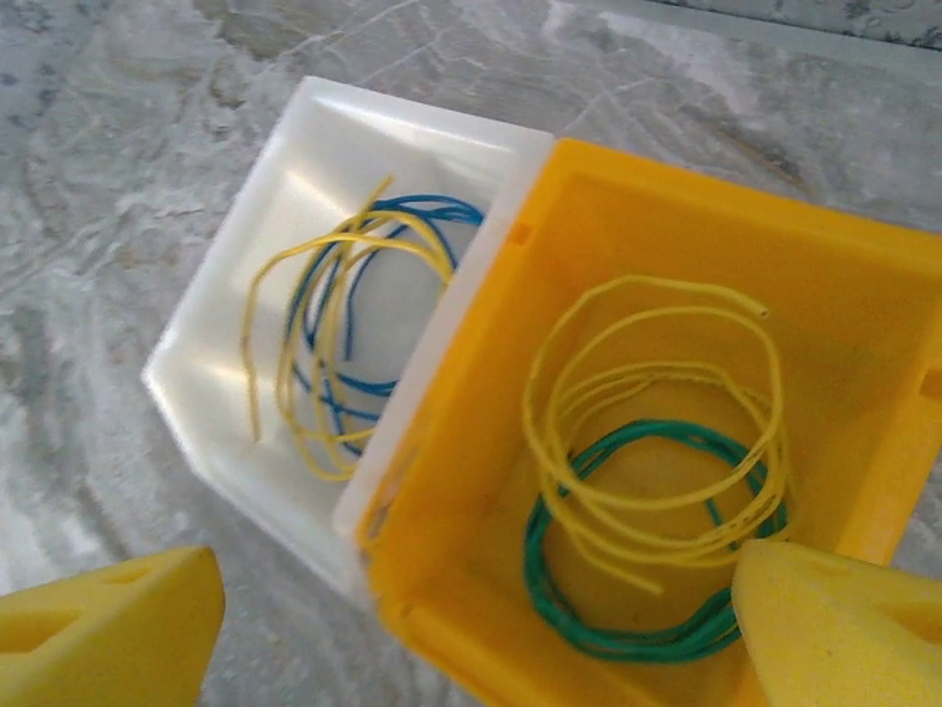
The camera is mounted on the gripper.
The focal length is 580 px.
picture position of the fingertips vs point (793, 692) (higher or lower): higher
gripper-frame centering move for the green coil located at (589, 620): 42 millimetres to the right, 104 millimetres down
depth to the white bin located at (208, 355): 240 millimetres
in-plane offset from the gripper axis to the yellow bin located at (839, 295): 101 millimetres to the right, 19 millimetres up
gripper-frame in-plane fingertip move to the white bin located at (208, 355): 112 millimetres to the left, 31 millimetres down
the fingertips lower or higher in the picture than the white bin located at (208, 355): lower
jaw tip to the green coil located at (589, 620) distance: 136 millimetres
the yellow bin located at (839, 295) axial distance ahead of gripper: 80 millimetres
